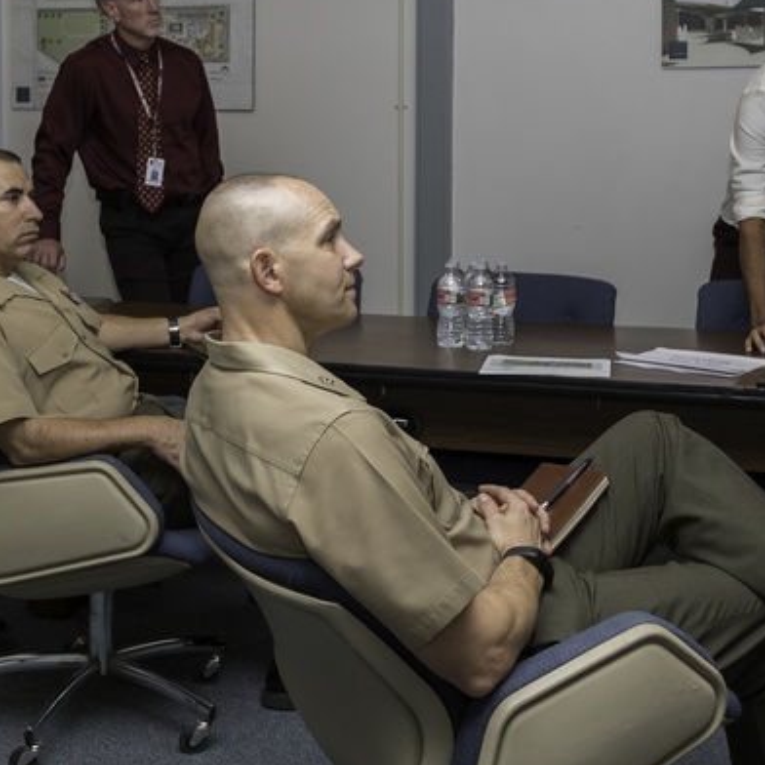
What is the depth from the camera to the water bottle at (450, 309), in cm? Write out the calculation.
Edge pixels: (450, 259), (450, 349)
Real span across the line of sight ≈ 22.4 cm
Apparent span = 349 - 259 = 90 px
Focal length ≈ 1400 px
Depth = focal length * real span / apparent span = 1400 * 22.4 / 90 = 348.4 cm
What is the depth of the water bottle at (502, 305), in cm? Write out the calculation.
Edge pixels: (504, 264), (505, 347)
Real span across the line of sight ≈ 20.9 cm
Apparent span = sqrt((505 - 504)^2 + (347 - 264)^2) = 83 px
Depth = focal length * real span / apparent span = 1400 * 20.9 / 83 = 352.5 cm
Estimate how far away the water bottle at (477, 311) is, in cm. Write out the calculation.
Edge pixels: (480, 261), (479, 351)
Real span across the line of sight ≈ 22.5 cm
Apparent span = sqrt((480 - 479)^2 + (351 - 261)^2) = 90 px
Depth = focal length * real span / apparent span = 1400 * 22.5 / 90 = 350.0 cm
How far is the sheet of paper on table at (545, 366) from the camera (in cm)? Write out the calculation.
Edge pixels: (481, 364), (612, 368)
Real span across the line of sight ≈ 28.9 cm
Apparent span = sqrt((612 - 481)^2 + (368 - 364)^2) = 131 px
Depth = focal length * real span / apparent span = 1400 * 28.9 / 131 = 308.9 cm
